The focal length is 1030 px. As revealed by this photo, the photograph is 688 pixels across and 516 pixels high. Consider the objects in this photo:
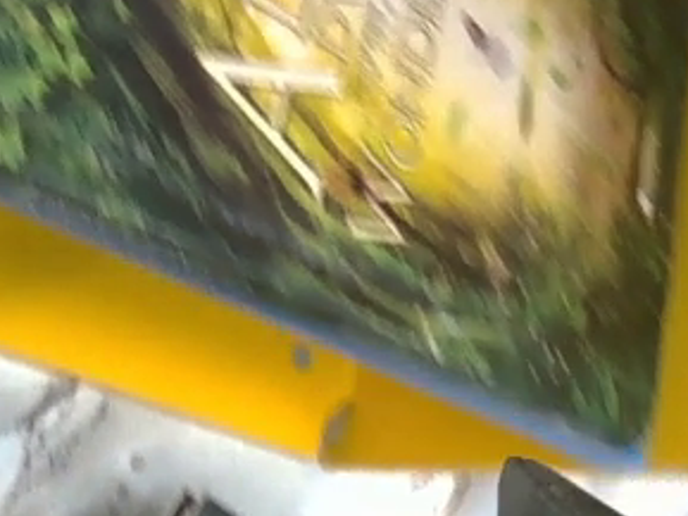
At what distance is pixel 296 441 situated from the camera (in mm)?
390

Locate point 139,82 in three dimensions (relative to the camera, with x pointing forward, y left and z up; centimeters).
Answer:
(18.7, 3.7, 3.1)

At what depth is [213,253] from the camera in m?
0.193

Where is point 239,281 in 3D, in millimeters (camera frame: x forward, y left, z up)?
(197, 20, -5)

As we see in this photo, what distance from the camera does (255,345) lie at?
0.382 meters

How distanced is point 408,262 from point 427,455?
0.525ft

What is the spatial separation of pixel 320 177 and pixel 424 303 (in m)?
0.039

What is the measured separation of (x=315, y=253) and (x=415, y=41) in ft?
0.201

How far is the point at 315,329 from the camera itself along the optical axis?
21.2 centimetres

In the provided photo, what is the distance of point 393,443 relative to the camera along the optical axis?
38.6 centimetres

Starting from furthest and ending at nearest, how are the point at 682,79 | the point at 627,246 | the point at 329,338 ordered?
1. the point at 682,79
2. the point at 627,246
3. the point at 329,338

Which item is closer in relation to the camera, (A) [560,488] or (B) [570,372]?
(A) [560,488]

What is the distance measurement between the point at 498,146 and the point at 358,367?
0.175m

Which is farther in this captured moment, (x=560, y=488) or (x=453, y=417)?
(x=453, y=417)

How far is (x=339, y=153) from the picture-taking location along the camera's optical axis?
0.220 m

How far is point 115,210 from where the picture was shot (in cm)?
18.0

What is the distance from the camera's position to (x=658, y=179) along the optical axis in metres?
0.308

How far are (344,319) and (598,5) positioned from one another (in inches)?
5.35

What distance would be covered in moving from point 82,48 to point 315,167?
55 millimetres

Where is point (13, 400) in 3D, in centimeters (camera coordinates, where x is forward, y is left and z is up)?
(32.4, 10.8, -4.6)

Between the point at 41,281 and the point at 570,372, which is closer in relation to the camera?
the point at 570,372

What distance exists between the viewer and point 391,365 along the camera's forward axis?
0.230 metres

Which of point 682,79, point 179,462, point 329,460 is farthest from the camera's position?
point 329,460
